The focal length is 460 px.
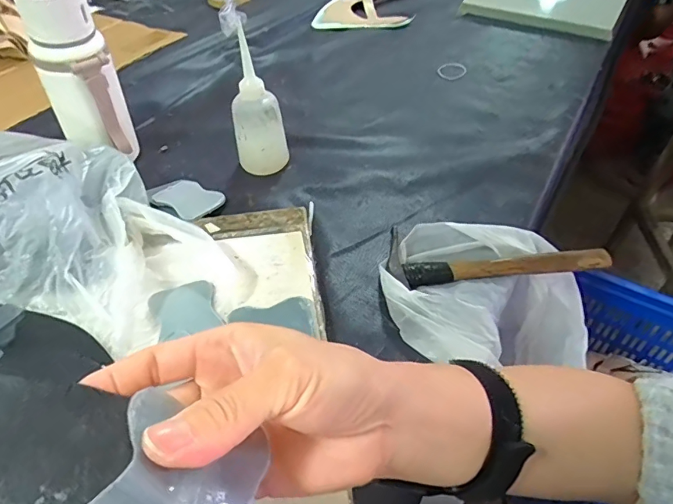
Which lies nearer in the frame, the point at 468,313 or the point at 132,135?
the point at 468,313

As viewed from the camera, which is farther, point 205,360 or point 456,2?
point 456,2

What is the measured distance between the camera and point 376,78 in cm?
77.3

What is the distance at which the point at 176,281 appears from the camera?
1.521 ft

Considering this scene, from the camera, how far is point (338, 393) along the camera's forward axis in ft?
0.605

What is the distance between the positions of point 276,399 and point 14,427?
3.85 inches

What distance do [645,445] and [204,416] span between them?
0.811ft

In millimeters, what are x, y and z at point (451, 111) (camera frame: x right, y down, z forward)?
(179, -218, 718)

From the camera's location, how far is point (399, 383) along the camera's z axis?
0.207 metres

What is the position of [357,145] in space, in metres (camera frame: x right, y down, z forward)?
(0.028, -0.145, 0.632)

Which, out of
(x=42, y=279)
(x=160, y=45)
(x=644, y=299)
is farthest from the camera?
(x=644, y=299)

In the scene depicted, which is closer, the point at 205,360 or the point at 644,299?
the point at 205,360

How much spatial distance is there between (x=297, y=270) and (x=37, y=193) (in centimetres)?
24.7

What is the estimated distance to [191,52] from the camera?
0.810 metres

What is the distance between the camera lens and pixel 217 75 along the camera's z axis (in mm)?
739

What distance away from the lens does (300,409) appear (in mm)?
176

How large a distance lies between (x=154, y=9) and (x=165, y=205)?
26.44 inches

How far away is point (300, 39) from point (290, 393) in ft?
2.655

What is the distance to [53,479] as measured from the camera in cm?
15.4

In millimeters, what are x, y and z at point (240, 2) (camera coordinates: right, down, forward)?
(-206, -535, 994)

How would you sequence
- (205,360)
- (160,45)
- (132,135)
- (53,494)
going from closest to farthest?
(53,494) < (205,360) < (132,135) < (160,45)

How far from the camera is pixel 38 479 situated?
0.155m

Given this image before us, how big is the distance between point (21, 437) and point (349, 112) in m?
0.609
